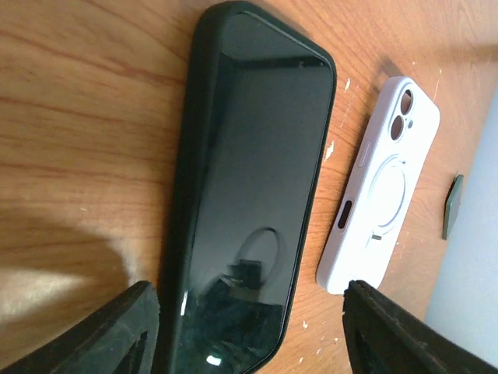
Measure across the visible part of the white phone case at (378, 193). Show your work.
True span: about 14.8 cm
Edge pixels: (342, 293), (417, 86)
Apparent span = sqrt((417 - 342)^2 + (293 - 86)^2) = 220 px
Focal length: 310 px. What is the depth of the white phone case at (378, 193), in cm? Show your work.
Depth = focal length * true span / apparent span = 310 * 14.8 / 220 = 20.9 cm
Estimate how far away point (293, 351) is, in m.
0.207
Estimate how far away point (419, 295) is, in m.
0.571
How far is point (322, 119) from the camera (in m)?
0.137
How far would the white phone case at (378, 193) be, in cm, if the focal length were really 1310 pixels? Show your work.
Depth = focal length * true span / apparent span = 1310 * 14.8 / 220 = 88.1 cm
